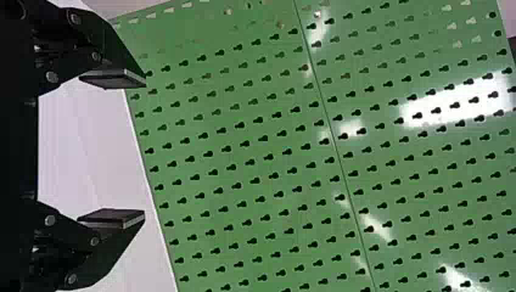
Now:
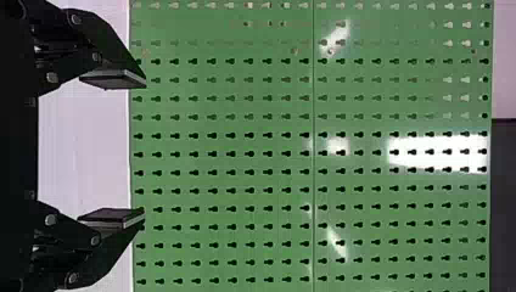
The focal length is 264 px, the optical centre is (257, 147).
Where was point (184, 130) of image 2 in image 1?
[192, 133]
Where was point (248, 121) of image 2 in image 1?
[253, 106]
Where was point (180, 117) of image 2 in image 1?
[185, 121]
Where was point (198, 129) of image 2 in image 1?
[206, 128]
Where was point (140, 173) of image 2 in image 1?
[160, 187]
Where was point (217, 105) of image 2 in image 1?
[218, 99]
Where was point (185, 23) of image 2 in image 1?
[167, 29]
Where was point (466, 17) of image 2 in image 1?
out of view
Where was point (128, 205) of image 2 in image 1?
[156, 222]
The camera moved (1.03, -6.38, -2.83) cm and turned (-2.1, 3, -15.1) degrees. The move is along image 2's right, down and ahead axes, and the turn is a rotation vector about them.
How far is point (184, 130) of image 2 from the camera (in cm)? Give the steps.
Match in image 1: (192, 133)
Lens distortion: small
Without the rotation = (192, 133) rotated by (2.1, -3, 15.1) degrees = (184, 105)
Disparity in y = 105 - 130 = -25 px
Pixels from centre = 105 - 147 = -42 px
Depth = (focal length × move down - pixels from centre × move ahead) / disparity = (264 × (-6.38) - (-42) × (-2.83)) / (-25) = (-1684.32 - 118.86) / (-25) = -1803.18 / (-25) = 72.1 cm
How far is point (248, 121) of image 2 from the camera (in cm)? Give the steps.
Match in image 1: (253, 106)
Lens distortion: small
Without the rotation = (253, 106) rotated by (2.1, -3, 15.1) degrees = (251, 95)
Disparity in y = 95 - 121 = -26 px
Pixels from centre = 95 - 147 = -52 px
Depth = (focal length × move down - pixels from centre × move ahead) / disparity = (264 × (-6.38) - (-52) × (-2.83)) / (-26) = (-1684.32 - 147.16) / (-26) = -1831.48 / (-26) = 70.4 cm
